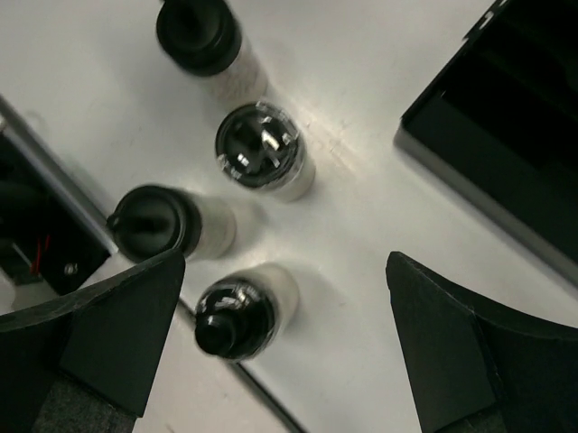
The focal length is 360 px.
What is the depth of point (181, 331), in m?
0.36
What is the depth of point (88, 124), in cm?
39.3
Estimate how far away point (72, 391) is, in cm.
7.8
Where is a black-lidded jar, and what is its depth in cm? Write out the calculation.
Pixel: (259, 146)
Edges: (238, 182), (294, 125)
Size in pixels = sqrt((294 - 238)^2 + (182 - 125)^2) = 80 px
Actual size ≈ 5.7 cm
Depth = focal length * actual size / size in pixels = 360 * 5.7 / 80 = 25.6 cm
